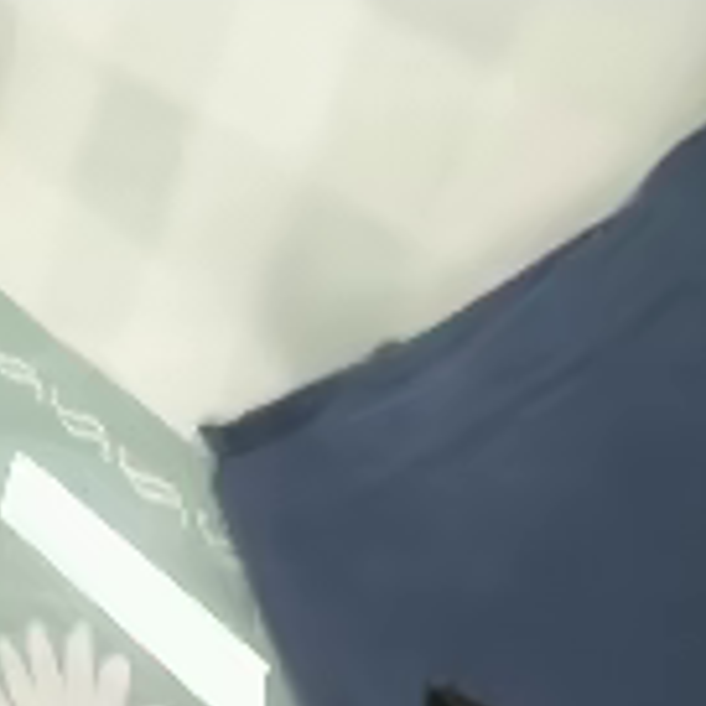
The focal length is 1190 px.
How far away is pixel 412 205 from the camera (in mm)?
306

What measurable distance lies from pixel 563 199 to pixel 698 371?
0.162 feet

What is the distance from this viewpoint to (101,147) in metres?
0.368

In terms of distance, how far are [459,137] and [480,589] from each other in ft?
0.361

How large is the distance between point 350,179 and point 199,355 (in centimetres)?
7.1

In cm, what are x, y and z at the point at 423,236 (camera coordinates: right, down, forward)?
(1.7, -2.9, 30.5)

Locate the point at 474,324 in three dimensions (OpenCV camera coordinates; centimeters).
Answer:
(2.9, -0.7, 29.9)

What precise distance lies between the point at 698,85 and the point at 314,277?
0.104 meters

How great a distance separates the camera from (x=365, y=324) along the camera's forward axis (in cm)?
31.5

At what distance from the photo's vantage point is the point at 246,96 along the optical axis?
334mm

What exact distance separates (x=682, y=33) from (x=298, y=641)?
178mm

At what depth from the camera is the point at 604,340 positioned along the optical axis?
0.279m

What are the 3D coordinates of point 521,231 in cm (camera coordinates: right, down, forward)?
(3.8, -2.8, 29.0)

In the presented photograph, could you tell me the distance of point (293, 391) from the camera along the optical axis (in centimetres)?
33.0

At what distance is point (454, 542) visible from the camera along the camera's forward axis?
0.303 metres

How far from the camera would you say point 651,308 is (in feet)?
0.897

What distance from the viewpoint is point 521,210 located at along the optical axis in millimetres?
290

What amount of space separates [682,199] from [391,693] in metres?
0.143
